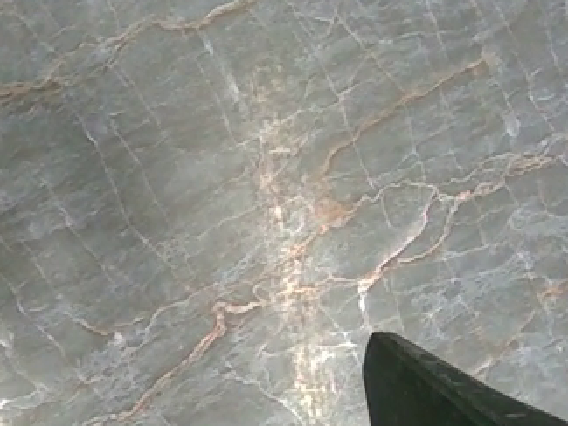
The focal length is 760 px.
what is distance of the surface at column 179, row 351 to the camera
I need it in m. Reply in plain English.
The camera is separated from the surface at column 179, row 351 by 0.24 meters.
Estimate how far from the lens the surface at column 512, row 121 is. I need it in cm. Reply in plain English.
Relative to the camera, the surface at column 512, row 121 sits at a depth of 26 centimeters.
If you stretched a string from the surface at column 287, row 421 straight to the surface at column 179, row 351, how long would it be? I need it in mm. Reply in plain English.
The distance of the surface at column 287, row 421 from the surface at column 179, row 351 is about 47 millimeters.
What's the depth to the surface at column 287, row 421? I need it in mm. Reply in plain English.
The surface at column 287, row 421 appears at a camera distance of 258 millimeters.
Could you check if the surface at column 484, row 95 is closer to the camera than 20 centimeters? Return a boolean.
false
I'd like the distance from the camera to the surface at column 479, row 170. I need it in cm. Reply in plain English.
The camera sees the surface at column 479, row 170 at a depth of 26 centimeters.
